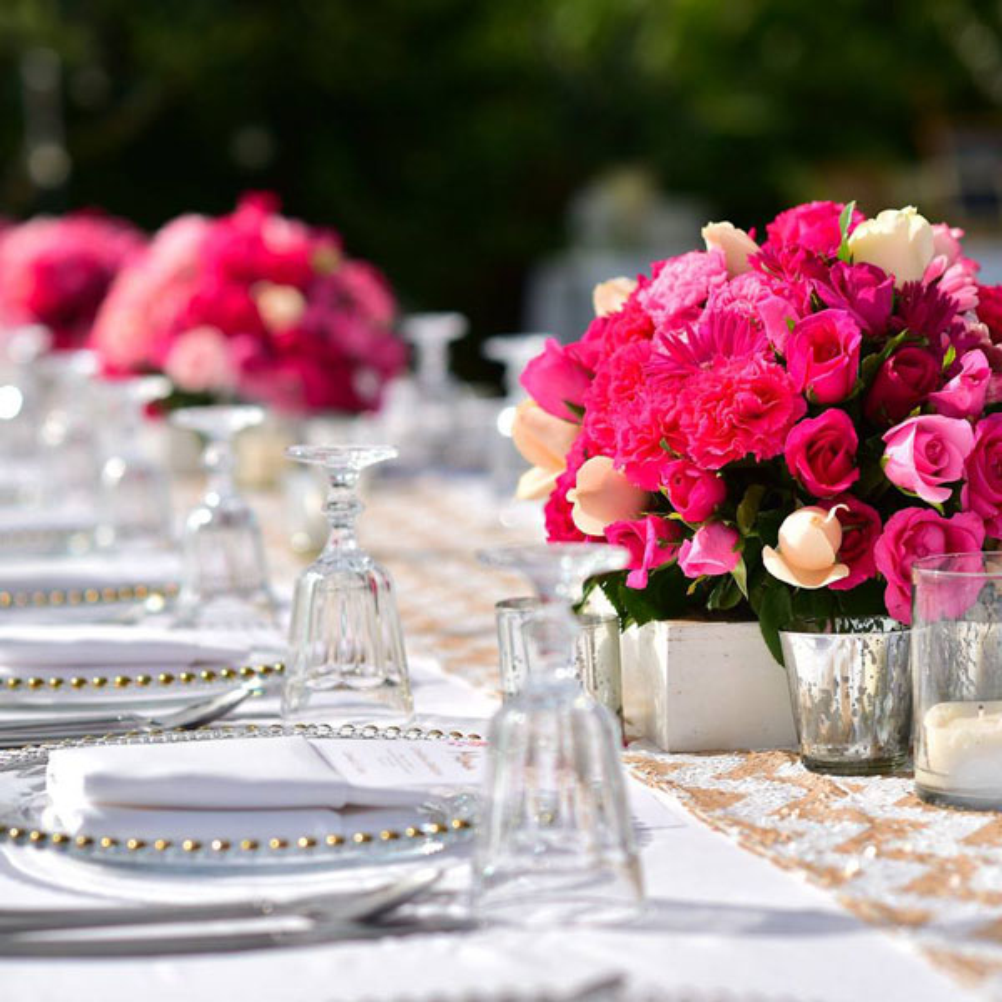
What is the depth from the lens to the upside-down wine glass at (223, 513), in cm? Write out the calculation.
Edge pixels: (224, 405), (226, 629)
Physical size across the view ≈ 15.5 cm
Apparent size = √((226 − 224)² + (629 − 405)²) = 224 px
Focal length ≈ 3670 px
Distance = focal length × physical size ÷ apparent size = 3670 × 15.5 ÷ 224 = 254.0 cm
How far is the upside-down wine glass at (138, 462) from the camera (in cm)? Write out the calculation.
Edge pixels: (131, 377), (135, 548)
Physical size across the view ≈ 13.6 cm
Apparent size = √((135 − 131)² + (548 − 377)²) = 171 px
Distance = focal length × physical size ÷ apparent size = 3670 × 13.6 ÷ 171 = 291.9 cm
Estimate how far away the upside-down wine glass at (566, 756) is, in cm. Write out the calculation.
Edge pixels: (556, 544), (556, 922)
Physical size across the view ≈ 18.4 cm
Apparent size = 922 − 544 = 378 px
Distance = focal length × physical size ÷ apparent size = 3670 × 18.4 ÷ 378 = 178.6 cm
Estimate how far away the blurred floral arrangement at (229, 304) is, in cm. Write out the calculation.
Edge pixels: (89, 341), (403, 341)
Physical size across the view ≈ 33.9 cm
Apparent size = 403 − 89 = 314 px
Distance = focal length × physical size ÷ apparent size = 3670 × 33.9 ÷ 314 = 396.2 cm
